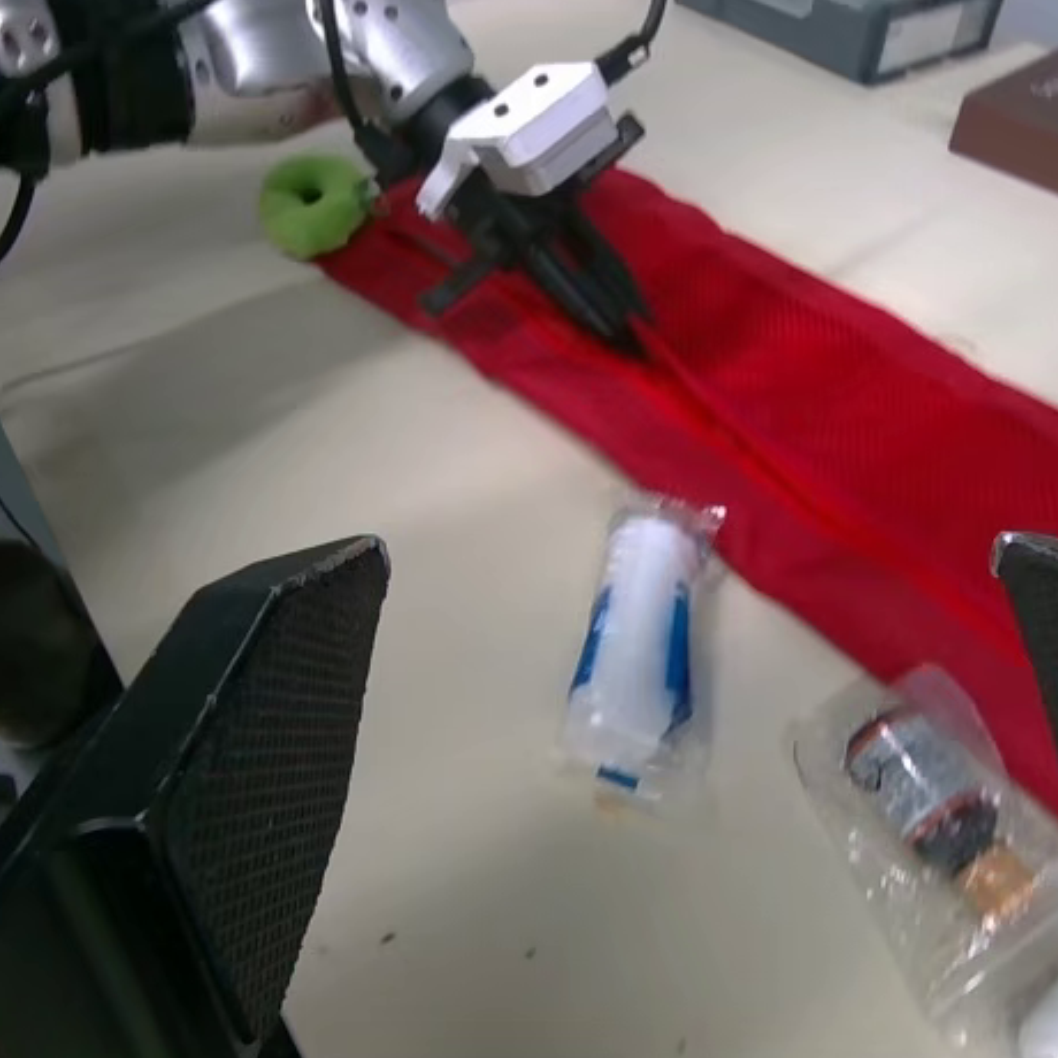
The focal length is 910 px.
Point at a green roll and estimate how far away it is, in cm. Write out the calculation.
Position in the image: (311, 198)
Edges: (261, 208), (369, 208)
Span in the image = 369 - 261 = 108 px
Actual span ≈ 5.4 cm
Depth = focal length × actual span / span in the image = 910 × 5.4 / 108 = 45.5 cm
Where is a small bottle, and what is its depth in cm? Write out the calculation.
Position in the image: (916, 773)
Edges: (909, 844), (983, 782)
Span in the image = √((983 - 909)² + (844 - 782)²) = 97 px
Actual span ≈ 2.9 cm
Depth = focal length × actual span / span in the image = 910 × 2.9 / 97 = 27.2 cm
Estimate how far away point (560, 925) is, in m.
0.249
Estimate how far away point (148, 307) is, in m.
0.444
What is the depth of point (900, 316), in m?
0.446
